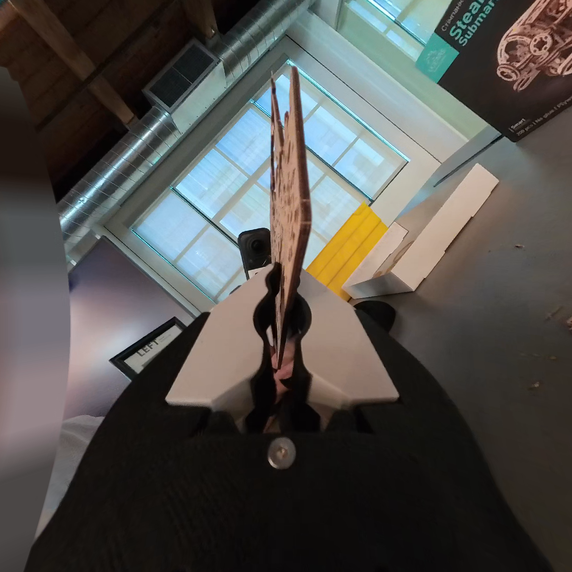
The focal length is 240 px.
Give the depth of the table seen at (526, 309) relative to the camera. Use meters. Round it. About 0.13 m
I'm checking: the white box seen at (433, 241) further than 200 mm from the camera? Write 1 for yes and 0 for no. 1
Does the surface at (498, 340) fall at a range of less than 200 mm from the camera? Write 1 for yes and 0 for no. 1
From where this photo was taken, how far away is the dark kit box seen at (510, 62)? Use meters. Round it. About 0.26 m
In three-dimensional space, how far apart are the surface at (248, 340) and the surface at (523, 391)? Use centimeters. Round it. About 12 cm
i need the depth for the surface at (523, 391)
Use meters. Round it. About 0.10 m
